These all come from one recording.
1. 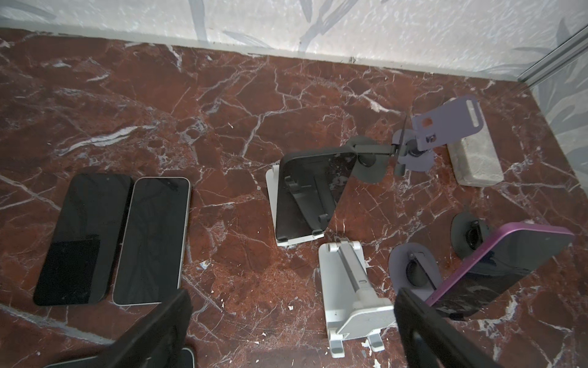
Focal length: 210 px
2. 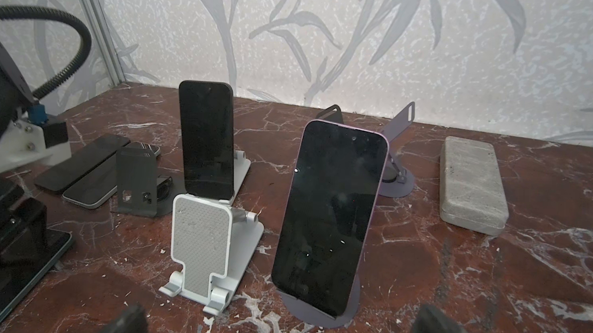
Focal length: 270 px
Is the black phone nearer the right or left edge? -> Left.
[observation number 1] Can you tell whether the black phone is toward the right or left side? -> Left.
